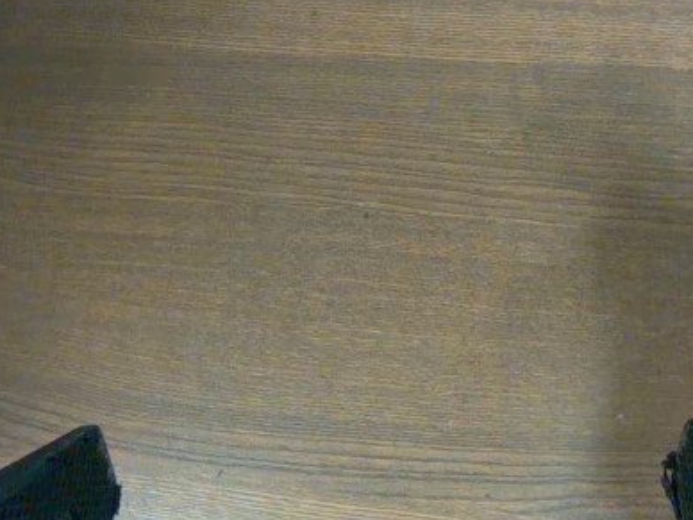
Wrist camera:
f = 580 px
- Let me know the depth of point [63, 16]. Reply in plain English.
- About 429 mm from the camera.
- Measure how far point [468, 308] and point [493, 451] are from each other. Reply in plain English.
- It's about 84 mm.
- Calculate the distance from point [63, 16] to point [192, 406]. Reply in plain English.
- approx 292 mm
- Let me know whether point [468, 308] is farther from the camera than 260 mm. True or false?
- True
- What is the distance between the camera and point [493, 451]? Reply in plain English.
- Around 334 mm.
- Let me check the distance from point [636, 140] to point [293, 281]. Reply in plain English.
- My estimate is 230 mm.
